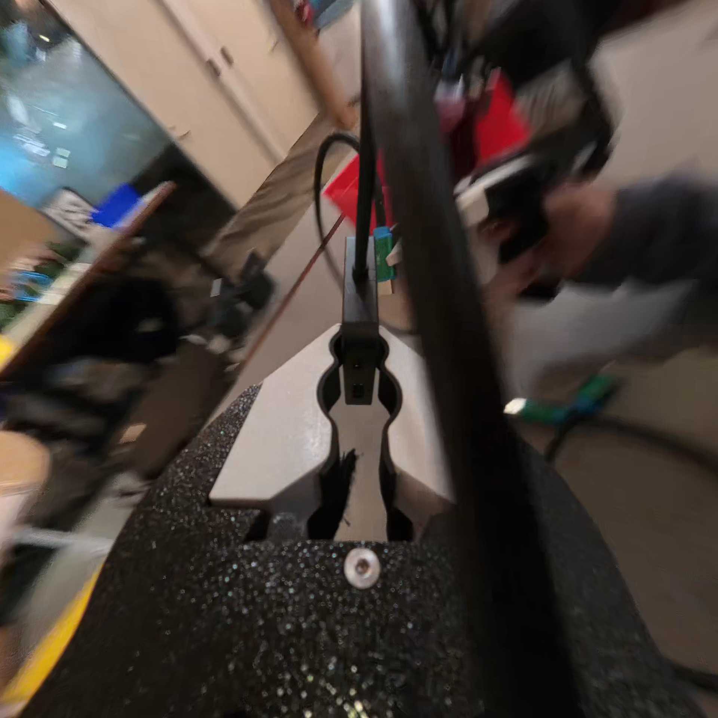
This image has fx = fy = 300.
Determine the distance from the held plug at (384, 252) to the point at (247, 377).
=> 0.393 metres
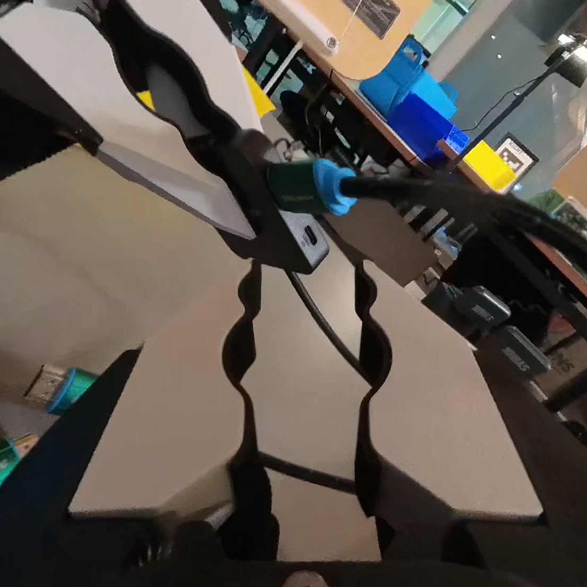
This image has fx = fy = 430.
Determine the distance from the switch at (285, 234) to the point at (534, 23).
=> 4.366 metres
